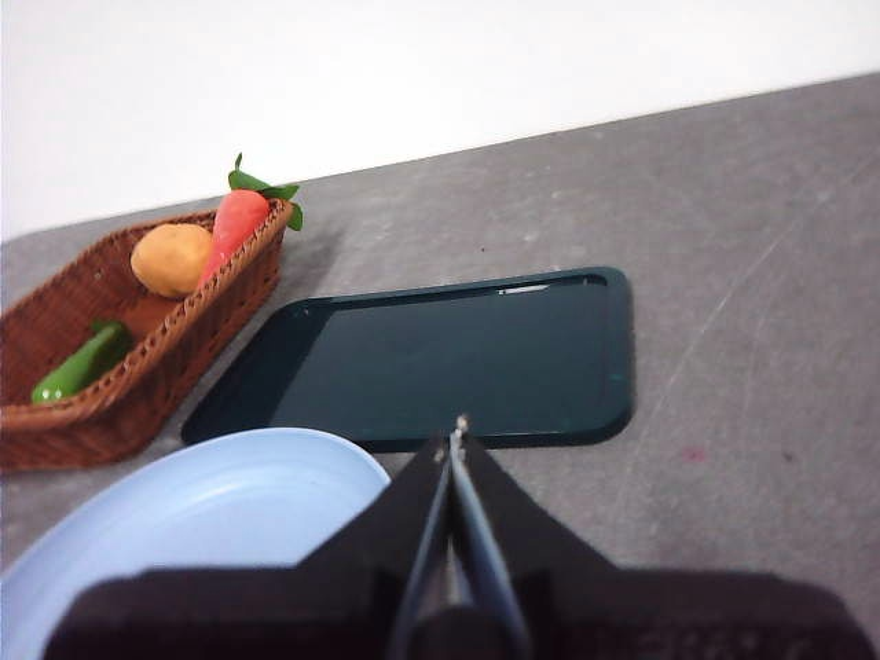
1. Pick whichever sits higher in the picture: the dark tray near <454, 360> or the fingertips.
The dark tray near <454, 360>
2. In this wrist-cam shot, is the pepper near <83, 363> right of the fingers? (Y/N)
N
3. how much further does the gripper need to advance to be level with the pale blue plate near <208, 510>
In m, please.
0.162 metres
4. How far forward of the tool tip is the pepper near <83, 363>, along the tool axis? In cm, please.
26.4 centimetres
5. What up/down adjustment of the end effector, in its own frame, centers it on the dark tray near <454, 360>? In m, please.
Down 0.084 metres
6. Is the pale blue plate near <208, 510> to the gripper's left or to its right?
Left
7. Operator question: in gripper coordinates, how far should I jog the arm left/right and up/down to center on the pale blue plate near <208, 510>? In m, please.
Left 0.126 metres / down 0.133 metres
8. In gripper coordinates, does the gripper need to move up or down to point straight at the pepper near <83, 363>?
Down
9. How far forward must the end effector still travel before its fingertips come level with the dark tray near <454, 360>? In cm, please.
24.2 centimetres
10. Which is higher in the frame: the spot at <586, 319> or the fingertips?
The spot at <586, 319>
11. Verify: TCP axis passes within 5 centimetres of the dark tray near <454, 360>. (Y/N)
N
